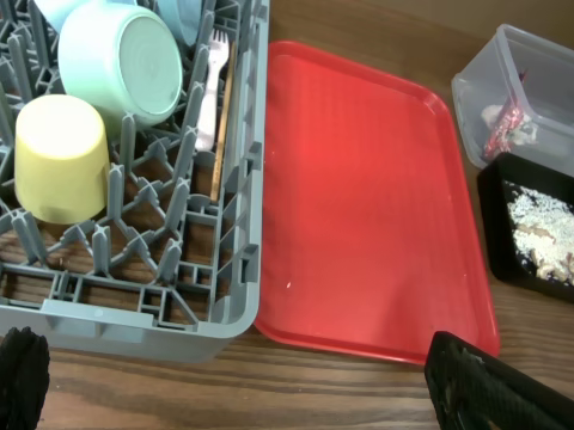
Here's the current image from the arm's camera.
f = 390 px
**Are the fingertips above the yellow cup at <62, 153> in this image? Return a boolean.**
False

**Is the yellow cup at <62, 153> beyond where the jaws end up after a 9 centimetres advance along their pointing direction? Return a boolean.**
True

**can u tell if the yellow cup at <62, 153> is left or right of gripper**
left

